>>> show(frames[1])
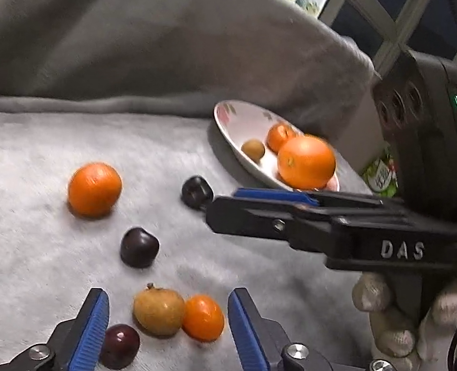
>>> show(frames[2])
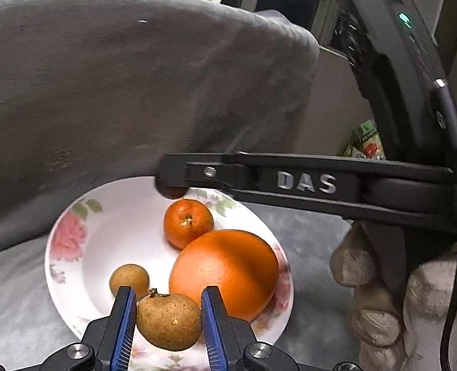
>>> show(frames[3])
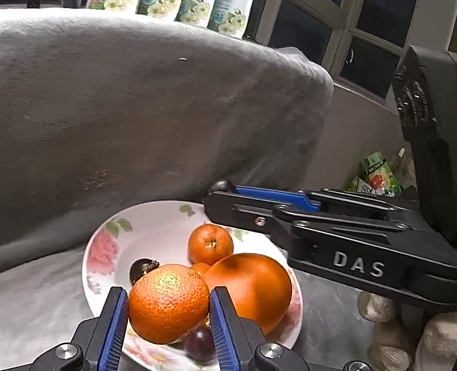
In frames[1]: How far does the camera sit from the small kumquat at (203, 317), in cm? About 15.4 centimetres.
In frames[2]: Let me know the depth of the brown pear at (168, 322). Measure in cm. About 10.8 centimetres.
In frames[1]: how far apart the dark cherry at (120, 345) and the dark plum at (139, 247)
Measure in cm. About 6.5 centimetres.
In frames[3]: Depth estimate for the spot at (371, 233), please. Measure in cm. About 10.9 centimetres.
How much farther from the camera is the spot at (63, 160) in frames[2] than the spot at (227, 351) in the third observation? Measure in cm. 12.1 centimetres.
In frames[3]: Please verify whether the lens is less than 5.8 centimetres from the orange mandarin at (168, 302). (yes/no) No.
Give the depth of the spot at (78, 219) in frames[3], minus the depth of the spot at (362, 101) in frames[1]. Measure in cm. -34.4 centimetres.
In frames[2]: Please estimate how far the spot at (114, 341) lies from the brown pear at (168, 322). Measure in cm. About 3.7 centimetres.
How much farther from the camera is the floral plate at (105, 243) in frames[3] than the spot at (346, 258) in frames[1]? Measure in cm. 10.7 centimetres.
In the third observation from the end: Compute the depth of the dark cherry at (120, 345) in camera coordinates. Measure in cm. About 11.9 centimetres.
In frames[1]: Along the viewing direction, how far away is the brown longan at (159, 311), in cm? About 13.9 centimetres.
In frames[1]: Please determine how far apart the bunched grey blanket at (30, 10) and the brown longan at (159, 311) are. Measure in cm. About 25.1 centimetres.
